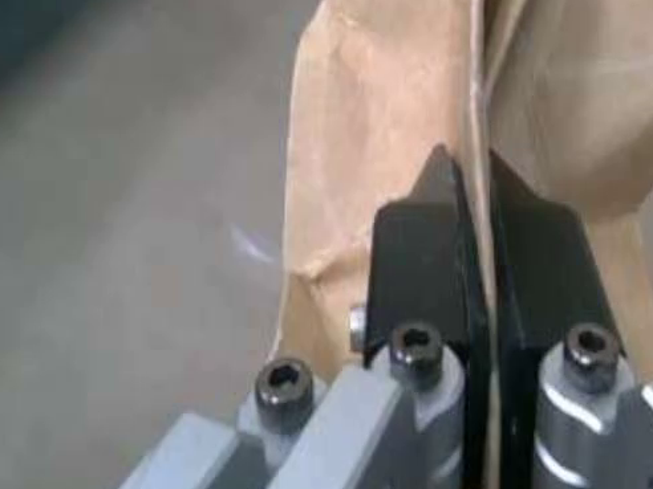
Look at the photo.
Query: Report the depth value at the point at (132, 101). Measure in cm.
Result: Estimated at 79.6cm.
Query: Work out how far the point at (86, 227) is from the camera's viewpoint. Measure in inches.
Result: It's roughly 27.4in from the lens.
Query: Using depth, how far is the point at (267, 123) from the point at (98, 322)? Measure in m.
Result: About 0.232m apart.
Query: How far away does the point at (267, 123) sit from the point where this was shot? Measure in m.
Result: Depth: 0.724m.
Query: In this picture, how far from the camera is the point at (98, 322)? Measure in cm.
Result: Roughly 62.1cm.
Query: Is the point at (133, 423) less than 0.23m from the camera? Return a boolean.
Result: false
